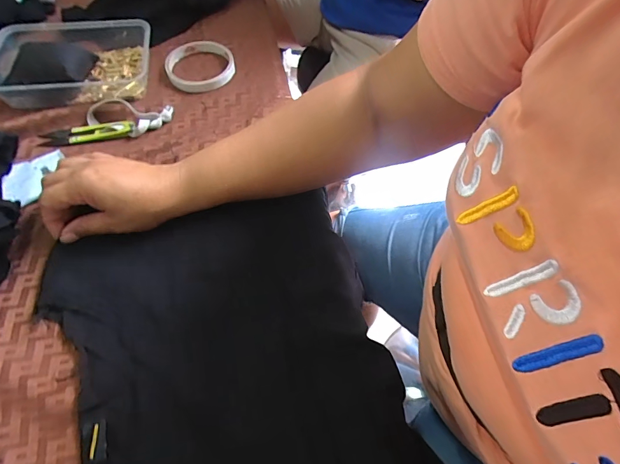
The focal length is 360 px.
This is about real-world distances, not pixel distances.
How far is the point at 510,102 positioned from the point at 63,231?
360 mm

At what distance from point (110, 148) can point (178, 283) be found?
0.187 m

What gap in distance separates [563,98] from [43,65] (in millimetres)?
472

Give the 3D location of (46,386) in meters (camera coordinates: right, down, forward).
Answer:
(-0.197, 0.116, 0.270)

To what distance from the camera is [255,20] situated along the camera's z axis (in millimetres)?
548

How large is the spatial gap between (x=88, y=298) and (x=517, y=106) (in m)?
0.336

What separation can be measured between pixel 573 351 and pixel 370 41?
0.646m

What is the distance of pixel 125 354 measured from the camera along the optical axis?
28.1 cm

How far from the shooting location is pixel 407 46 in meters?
0.276

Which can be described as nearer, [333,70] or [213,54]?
[213,54]

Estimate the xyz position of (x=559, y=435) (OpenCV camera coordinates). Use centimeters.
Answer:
(11.4, 9.3, 16.4)

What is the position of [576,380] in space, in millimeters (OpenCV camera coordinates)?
(118, 66, 160)

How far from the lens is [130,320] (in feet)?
0.965

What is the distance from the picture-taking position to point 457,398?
0.291 meters

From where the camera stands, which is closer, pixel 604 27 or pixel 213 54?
pixel 604 27

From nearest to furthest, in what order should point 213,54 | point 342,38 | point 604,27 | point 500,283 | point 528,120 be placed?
point 604,27 < point 528,120 < point 500,283 < point 213,54 < point 342,38

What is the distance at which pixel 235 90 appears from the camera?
0.441m

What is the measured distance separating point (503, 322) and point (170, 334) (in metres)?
0.240

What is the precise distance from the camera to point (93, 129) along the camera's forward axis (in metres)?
0.399

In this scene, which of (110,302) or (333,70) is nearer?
(110,302)

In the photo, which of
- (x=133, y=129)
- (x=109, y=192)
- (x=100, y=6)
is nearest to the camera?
(x=109, y=192)

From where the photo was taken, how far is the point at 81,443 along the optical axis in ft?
0.832

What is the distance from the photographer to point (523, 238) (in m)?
0.184
